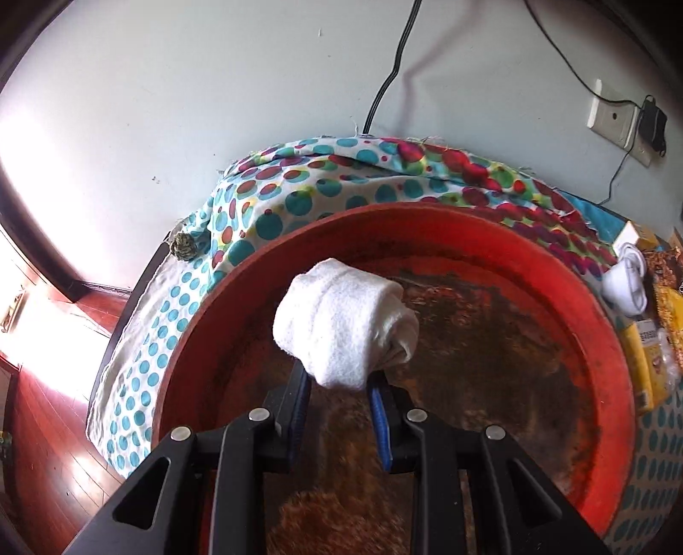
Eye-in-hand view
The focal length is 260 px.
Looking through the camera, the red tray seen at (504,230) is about 6.7 in away.
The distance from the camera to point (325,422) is 5.7 in.
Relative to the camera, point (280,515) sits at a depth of 4.4 in.
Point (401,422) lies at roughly 2.8 in from the camera.
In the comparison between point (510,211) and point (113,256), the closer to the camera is point (510,211).
